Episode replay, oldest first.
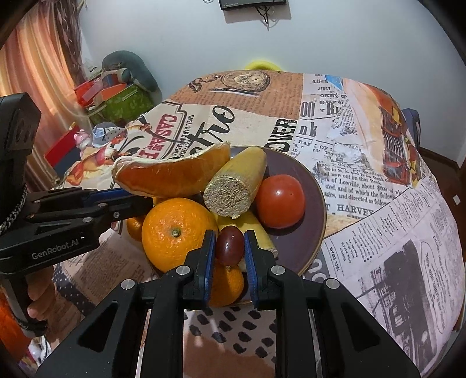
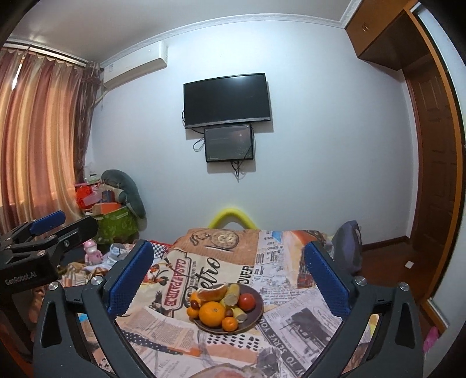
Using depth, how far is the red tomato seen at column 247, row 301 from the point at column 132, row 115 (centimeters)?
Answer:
192.4 cm.
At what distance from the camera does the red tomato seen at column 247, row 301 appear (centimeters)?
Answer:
39.5 cm.
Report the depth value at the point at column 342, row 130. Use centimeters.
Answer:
129.3 cm.
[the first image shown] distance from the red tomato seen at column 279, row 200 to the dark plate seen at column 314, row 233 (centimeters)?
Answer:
4.5 cm.
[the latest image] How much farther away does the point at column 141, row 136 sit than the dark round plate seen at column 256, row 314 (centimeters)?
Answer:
123.0 cm.
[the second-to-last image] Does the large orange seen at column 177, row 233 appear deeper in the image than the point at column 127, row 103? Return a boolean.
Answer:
False
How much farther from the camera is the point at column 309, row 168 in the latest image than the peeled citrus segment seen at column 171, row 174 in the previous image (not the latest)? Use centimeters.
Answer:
127.4 cm.
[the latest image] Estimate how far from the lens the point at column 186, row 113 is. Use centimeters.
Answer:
142.4 cm.
